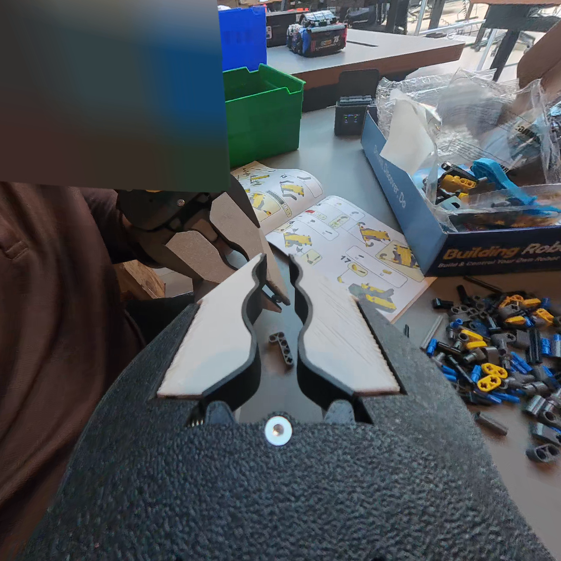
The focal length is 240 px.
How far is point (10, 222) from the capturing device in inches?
6.93

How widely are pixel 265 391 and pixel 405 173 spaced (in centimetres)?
27.6

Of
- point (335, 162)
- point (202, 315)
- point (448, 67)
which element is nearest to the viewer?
point (202, 315)

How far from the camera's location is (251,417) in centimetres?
18.1

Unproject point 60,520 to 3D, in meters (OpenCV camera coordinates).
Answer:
(-0.039, 0.043, 0.042)

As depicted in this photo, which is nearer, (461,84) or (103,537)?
(103,537)

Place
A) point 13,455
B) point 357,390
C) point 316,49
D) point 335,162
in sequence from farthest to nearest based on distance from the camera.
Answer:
point 316,49, point 335,162, point 13,455, point 357,390

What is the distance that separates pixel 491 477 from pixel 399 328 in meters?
0.180

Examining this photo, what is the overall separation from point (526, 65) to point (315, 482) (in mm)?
592

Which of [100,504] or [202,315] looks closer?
[100,504]

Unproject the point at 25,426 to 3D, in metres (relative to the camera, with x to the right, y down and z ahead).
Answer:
(-0.188, 0.108, 0.173)

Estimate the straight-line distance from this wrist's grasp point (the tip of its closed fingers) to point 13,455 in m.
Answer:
0.233

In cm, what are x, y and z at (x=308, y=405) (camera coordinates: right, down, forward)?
(2.2, 9.7, 18.3)

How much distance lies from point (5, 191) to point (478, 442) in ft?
0.987

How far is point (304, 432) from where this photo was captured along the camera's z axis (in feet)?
0.169

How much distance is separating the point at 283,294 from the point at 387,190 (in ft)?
0.814

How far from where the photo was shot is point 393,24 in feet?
7.996

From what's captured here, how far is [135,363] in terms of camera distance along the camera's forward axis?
0.231 feet

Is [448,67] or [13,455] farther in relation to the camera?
[448,67]

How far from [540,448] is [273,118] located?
1.598 feet

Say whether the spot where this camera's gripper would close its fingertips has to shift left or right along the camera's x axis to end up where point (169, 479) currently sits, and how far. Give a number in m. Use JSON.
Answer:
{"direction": "left", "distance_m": 0.020}

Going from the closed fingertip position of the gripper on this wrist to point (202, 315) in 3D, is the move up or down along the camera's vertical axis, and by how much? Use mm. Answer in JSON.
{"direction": "down", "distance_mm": 27}

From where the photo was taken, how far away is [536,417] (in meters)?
0.161

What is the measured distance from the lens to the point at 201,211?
7.85 inches

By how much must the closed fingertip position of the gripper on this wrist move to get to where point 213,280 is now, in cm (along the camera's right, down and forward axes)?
(-5.0, 1.4, 2.4)

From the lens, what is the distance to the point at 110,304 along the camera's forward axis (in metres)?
0.250

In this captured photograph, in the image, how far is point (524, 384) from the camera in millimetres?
168
